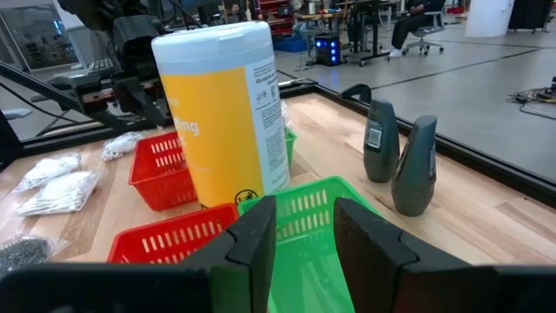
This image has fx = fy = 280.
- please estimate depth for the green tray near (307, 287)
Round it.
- 10 inches
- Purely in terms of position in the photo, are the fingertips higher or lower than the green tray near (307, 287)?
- higher
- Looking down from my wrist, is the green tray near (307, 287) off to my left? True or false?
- false
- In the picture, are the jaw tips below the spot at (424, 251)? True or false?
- false
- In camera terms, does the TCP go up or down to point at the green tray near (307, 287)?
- down
